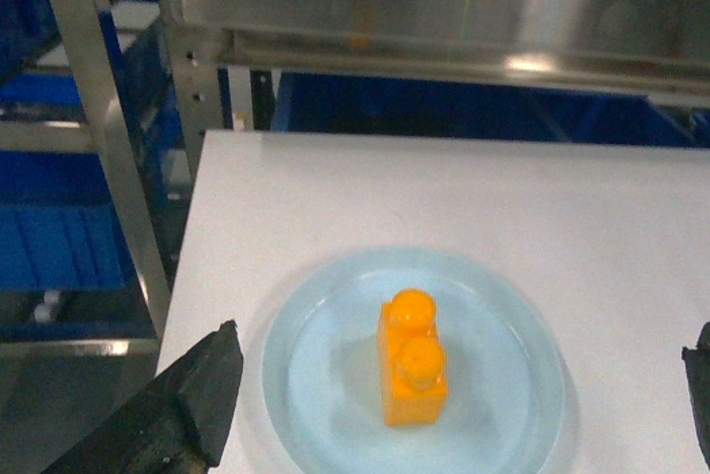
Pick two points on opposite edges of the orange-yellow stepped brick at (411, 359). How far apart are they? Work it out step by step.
Actual size: about 7.5 cm
Edge pixels: (406, 290), (417, 422)
Size in pixels = sqrt((417 - 406)^2 + (422 - 290)^2) = 132 px
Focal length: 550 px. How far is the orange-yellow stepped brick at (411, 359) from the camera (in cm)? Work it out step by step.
Distance = focal length * actual size / size in pixels = 550 * 7.5 / 132 = 31.2 cm
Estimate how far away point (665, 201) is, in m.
0.513
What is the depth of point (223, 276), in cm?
37.7
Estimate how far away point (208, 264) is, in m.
0.383
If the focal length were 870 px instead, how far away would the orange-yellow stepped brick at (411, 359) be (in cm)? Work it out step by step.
Distance = focal length * actual size / size in pixels = 870 * 7.5 / 132 = 49.4 cm
